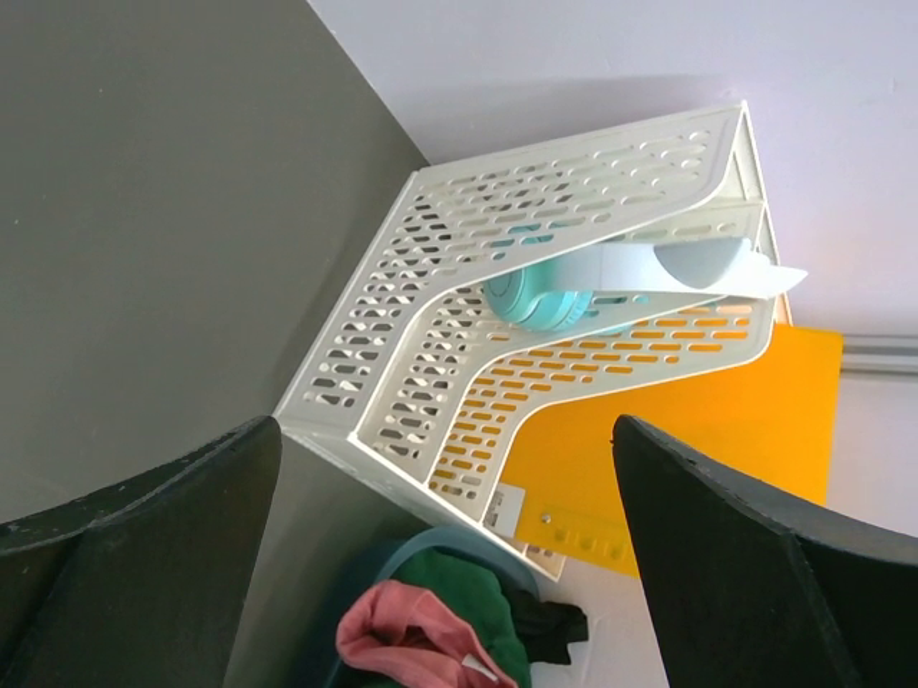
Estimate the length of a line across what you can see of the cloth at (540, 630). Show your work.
Real span ≈ 5.5 cm
Edge pixels: (532, 661), (549, 602)
Span in the image = sqrt((549 - 532)^2 + (661 - 602)^2) = 61 px
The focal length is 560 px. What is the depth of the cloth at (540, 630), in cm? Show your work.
Depth = focal length * real span / span in the image = 560 * 5.5 / 61 = 50.5 cm
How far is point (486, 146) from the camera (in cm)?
48.2
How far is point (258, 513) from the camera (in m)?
0.131
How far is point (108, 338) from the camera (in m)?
0.320
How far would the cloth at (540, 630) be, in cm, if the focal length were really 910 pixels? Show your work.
Depth = focal length * real span / span in the image = 910 * 5.5 / 61 = 82.0 cm
